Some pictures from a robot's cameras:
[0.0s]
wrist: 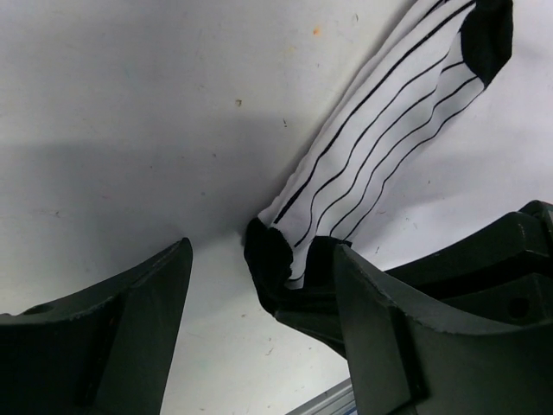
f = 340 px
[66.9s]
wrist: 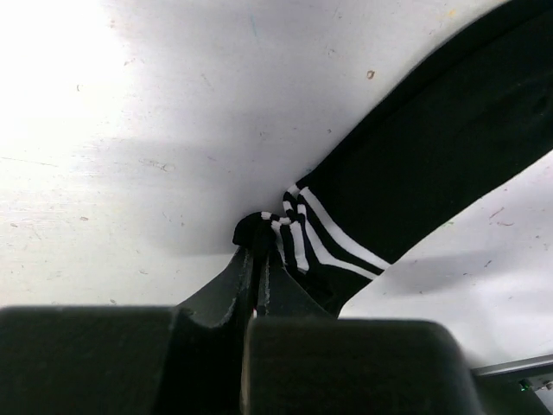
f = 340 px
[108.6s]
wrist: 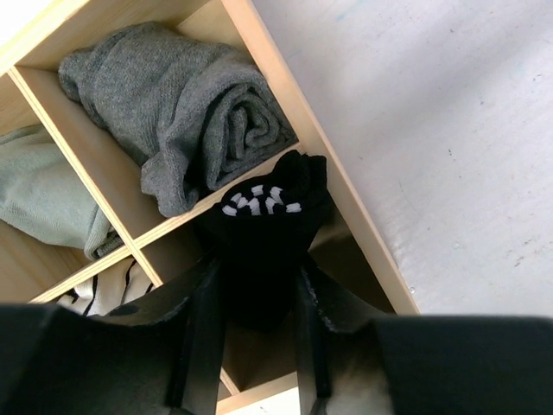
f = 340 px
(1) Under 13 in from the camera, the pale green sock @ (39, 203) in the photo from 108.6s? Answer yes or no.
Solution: yes
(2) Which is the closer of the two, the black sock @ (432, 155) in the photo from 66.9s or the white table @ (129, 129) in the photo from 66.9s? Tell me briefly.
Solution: Going with the white table.
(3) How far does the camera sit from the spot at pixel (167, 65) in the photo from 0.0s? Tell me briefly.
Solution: It's roughly 4.4 in from the lens.
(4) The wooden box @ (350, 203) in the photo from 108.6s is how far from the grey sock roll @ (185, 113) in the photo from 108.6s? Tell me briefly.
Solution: Just about 2.3 in.
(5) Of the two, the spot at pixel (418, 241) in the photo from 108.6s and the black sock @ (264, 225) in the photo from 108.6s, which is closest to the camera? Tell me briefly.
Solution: The black sock @ (264, 225) in the photo from 108.6s is nearer.
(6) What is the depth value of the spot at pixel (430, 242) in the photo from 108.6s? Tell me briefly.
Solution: About 6.4 in from the camera.
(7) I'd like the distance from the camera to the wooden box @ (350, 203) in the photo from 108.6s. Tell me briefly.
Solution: 4.3 in, roughly.
